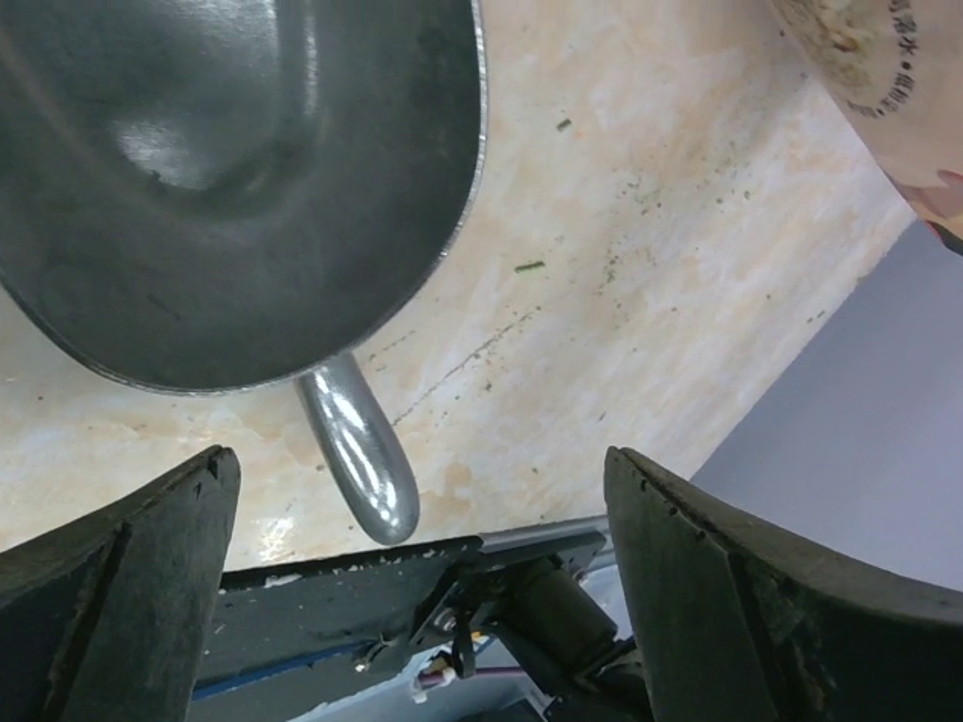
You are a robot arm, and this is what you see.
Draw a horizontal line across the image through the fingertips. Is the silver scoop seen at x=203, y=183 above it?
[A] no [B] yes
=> [B]
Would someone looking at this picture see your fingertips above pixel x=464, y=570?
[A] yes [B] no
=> [A]
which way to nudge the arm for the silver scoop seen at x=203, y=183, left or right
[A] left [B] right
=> [A]
